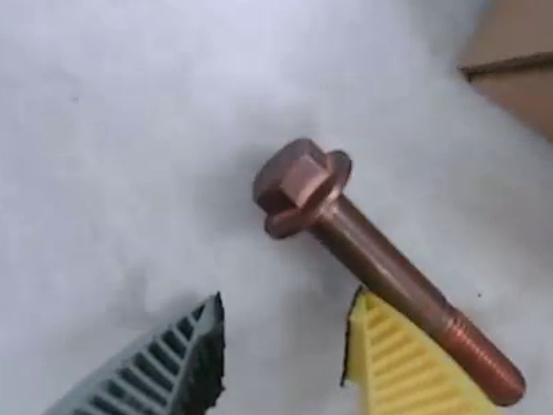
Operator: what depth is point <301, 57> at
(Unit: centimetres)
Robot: Maybe 13.1 centimetres.
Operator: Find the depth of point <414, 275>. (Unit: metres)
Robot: Approximately 0.123 metres.
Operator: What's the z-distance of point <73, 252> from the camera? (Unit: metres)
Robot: The camera is 0.125 metres from point <73, 252>.
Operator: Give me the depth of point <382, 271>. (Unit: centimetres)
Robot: I'd estimate 12.3 centimetres.
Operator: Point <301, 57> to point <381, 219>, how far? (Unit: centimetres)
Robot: About 4.0 centimetres.
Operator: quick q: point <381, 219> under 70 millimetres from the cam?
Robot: No.
